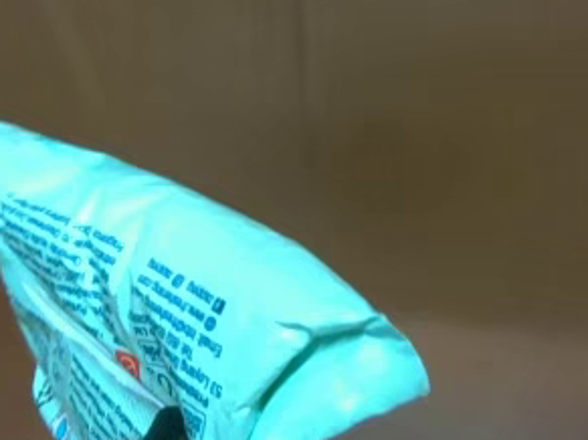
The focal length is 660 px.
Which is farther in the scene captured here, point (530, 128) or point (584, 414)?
point (584, 414)

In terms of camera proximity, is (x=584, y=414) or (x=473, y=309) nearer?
(x=584, y=414)

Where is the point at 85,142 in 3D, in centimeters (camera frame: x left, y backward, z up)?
(15.3, -46.7, 5.7)

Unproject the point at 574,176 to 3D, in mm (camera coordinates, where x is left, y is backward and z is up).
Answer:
(-160, -392, 25)

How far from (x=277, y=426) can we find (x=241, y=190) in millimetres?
398

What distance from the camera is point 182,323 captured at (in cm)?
8.7

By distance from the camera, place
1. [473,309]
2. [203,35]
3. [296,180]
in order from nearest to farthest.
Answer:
[203,35] → [296,180] → [473,309]

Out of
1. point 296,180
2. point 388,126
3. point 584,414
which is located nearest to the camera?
point 388,126

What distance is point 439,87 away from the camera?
357mm

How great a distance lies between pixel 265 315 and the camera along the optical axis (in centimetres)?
8.4

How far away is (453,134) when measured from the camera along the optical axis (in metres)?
0.384

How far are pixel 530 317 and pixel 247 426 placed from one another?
48.3 cm

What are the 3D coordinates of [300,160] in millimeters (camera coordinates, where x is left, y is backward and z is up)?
(-3, -430, 39)

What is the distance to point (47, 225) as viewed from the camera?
0.344 ft

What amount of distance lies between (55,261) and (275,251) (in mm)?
38

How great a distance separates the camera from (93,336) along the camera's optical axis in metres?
0.103

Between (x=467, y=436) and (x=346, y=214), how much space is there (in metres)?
0.179

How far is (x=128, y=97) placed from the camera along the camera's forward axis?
41.8 centimetres

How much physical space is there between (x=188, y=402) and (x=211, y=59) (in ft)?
1.030

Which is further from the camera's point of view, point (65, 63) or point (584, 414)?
point (584, 414)

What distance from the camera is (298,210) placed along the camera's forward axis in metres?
0.478

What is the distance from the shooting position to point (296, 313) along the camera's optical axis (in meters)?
0.083
